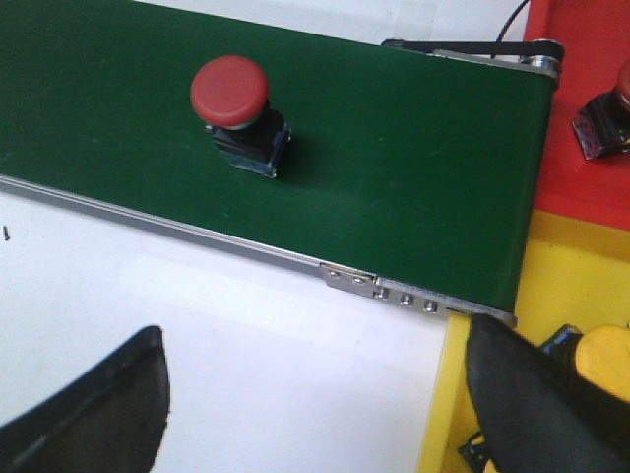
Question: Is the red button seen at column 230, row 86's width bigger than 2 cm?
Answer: Yes

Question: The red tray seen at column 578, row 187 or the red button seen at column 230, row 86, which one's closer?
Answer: The red button is closest.

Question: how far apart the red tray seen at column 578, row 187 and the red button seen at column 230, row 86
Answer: approx 0.259 m

